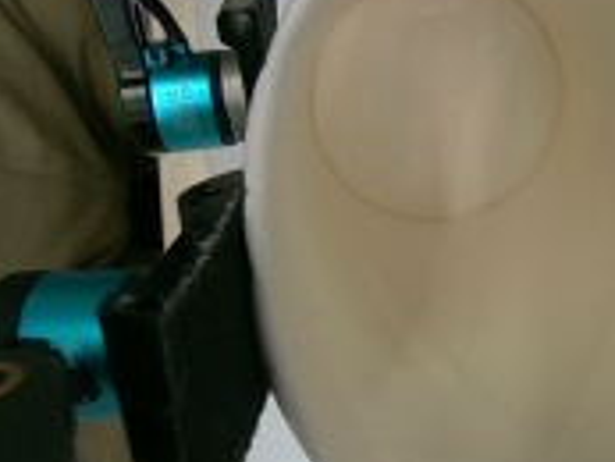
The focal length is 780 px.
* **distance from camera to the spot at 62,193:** 34 centimeters.
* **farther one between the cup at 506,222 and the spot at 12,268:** The spot at 12,268.
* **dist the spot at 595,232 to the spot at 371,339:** 5 centimeters.
